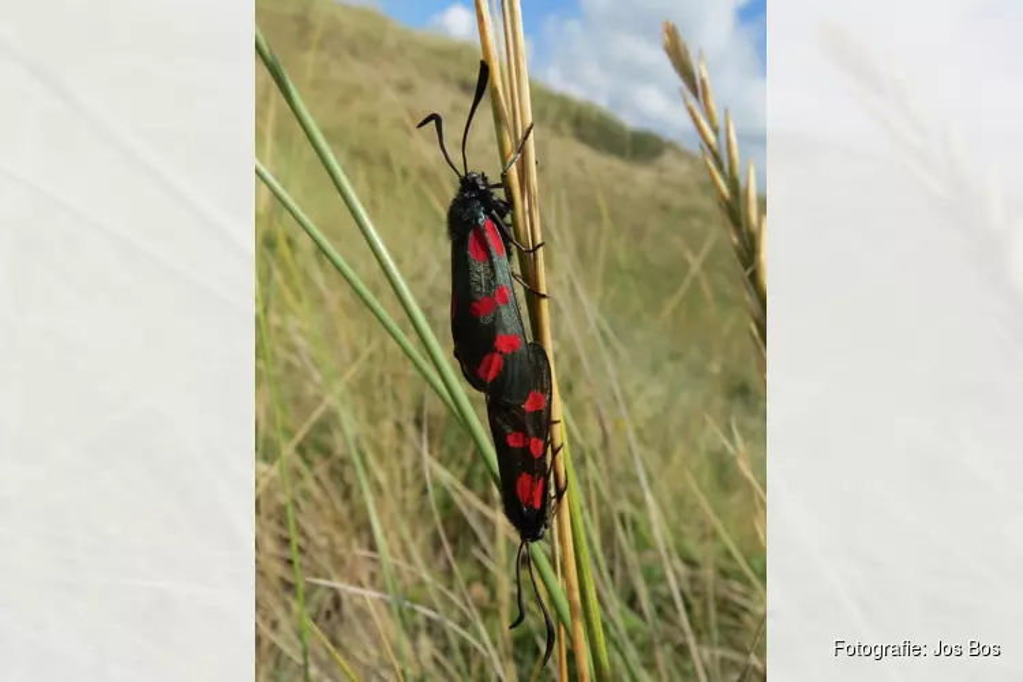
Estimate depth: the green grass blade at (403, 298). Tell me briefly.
From the lens, the green grass blade at (403, 298) is about 9.4 centimetres away.
